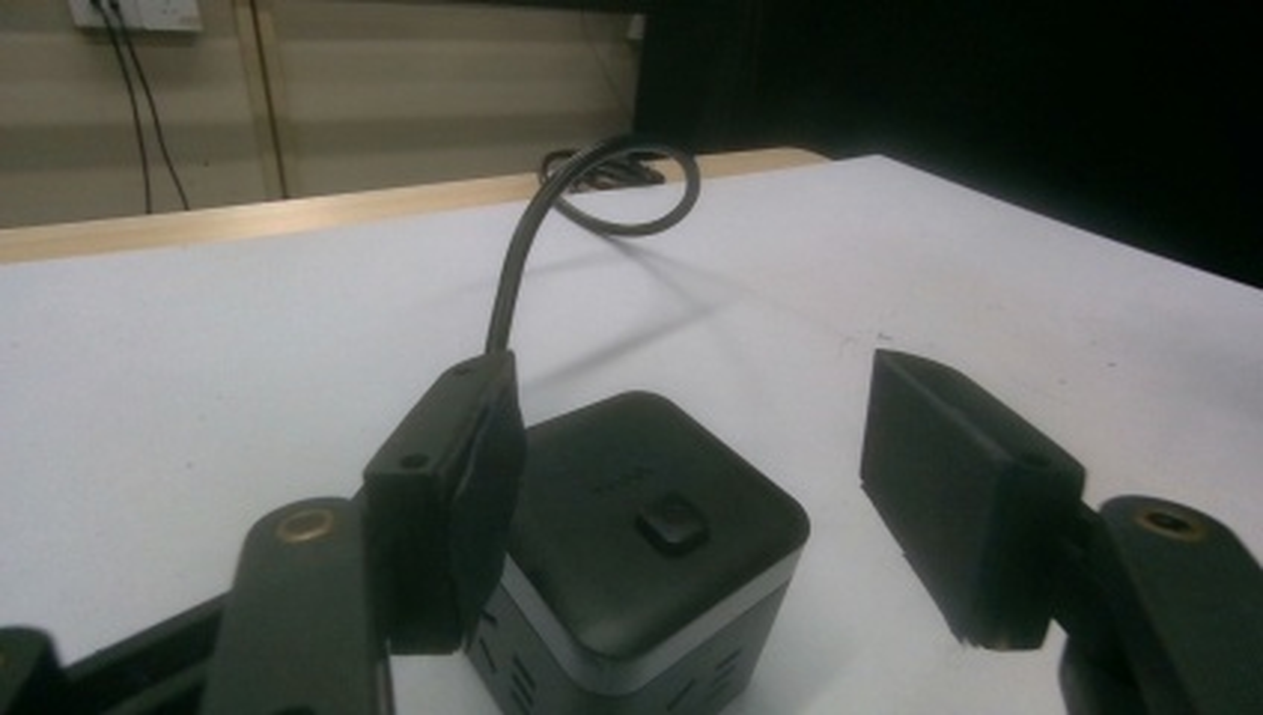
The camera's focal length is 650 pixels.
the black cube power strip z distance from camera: 120 mm
